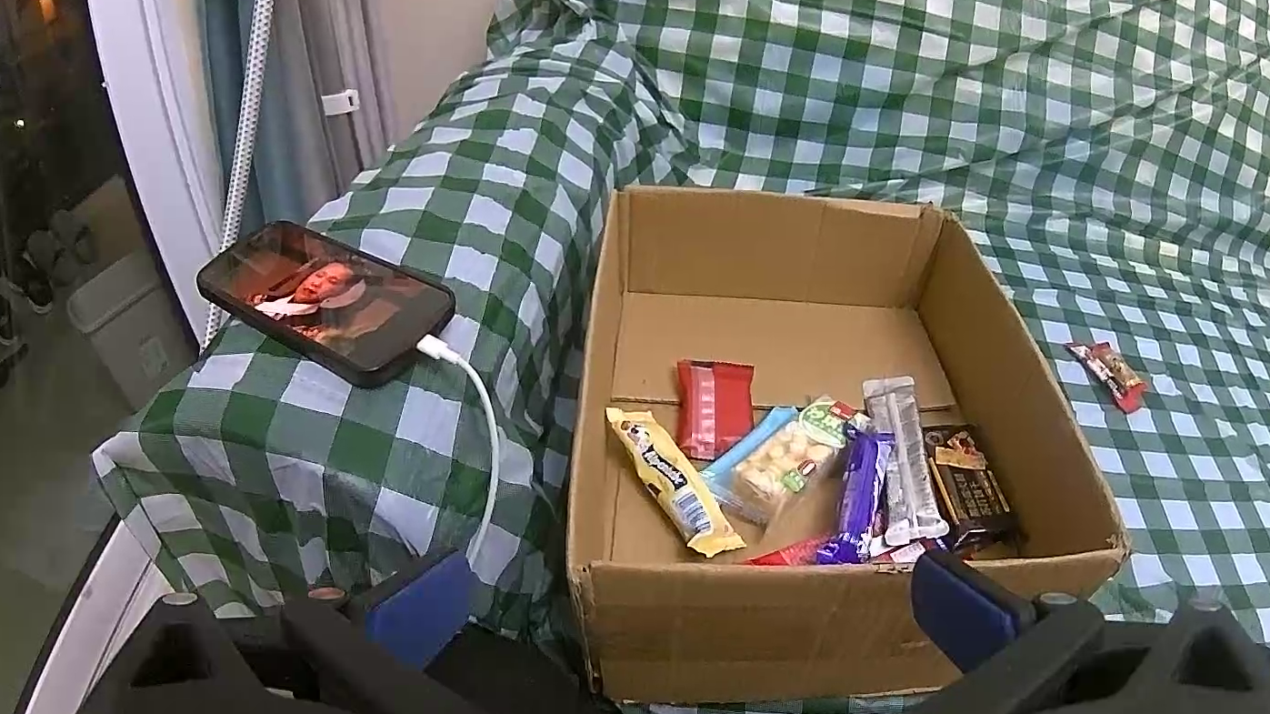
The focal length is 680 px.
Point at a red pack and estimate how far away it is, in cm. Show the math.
Pixel: (713, 407)
Edge pixels: (679, 410), (753, 410)
Apparent size = 753 − 679 = 74 px
True size ≈ 5.2 cm
Depth = focal length × true size ÷ apparent size = 680 × 5.2 ÷ 74 = 47.8 cm
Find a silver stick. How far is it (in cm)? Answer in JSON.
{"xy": [906, 461], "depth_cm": 43.1}
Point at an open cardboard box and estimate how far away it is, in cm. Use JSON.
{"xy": [1015, 338], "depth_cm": 42.4}
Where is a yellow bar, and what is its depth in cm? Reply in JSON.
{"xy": [675, 481], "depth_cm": 40.2}
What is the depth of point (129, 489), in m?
0.276
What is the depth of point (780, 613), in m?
0.293
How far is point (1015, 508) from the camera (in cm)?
40.7
